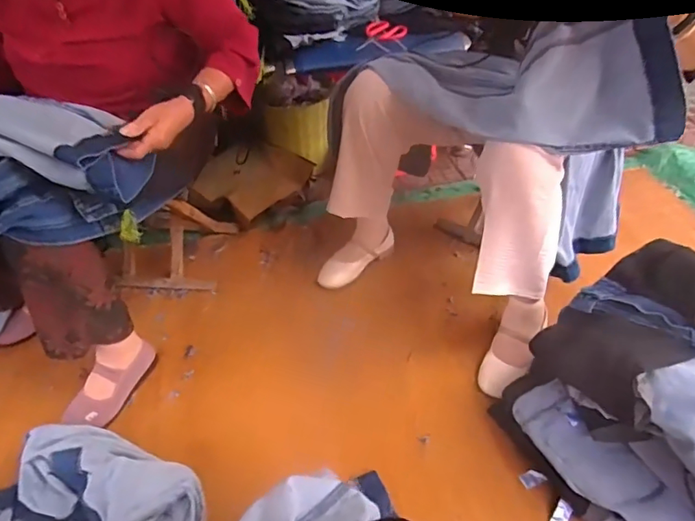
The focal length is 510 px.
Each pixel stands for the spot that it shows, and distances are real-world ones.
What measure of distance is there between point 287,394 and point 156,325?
0.345 meters

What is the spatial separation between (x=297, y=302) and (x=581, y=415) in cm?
65.4

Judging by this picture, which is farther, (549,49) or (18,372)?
(18,372)

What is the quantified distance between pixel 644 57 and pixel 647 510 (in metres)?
0.673

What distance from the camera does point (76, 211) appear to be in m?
0.833

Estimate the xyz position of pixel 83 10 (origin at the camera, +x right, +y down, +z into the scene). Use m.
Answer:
(-0.458, -0.433, 0.886)

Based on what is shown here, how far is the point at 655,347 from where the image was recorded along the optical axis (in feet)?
2.325

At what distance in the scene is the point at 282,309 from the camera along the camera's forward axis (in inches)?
47.81

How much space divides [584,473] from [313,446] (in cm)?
49.6

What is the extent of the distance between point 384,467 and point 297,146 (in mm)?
917

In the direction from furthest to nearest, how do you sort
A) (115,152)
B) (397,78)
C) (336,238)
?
(336,238), (397,78), (115,152)

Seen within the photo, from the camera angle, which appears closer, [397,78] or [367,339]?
[397,78]

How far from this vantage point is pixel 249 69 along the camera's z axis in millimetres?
942

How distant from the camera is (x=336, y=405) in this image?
3.497 feet

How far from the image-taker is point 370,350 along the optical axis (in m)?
1.123

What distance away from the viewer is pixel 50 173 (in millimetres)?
755

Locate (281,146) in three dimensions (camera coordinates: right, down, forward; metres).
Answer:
(-0.193, -0.330, 1.482)

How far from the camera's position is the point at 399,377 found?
107.5 cm

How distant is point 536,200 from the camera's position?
0.845 meters

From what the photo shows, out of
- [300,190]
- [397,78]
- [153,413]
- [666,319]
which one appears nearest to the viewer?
[666,319]

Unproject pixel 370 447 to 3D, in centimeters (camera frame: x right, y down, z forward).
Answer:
(4.5, 36.6, 100.0)

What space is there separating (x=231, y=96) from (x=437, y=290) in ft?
2.077

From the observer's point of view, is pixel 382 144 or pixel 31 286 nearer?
pixel 31 286
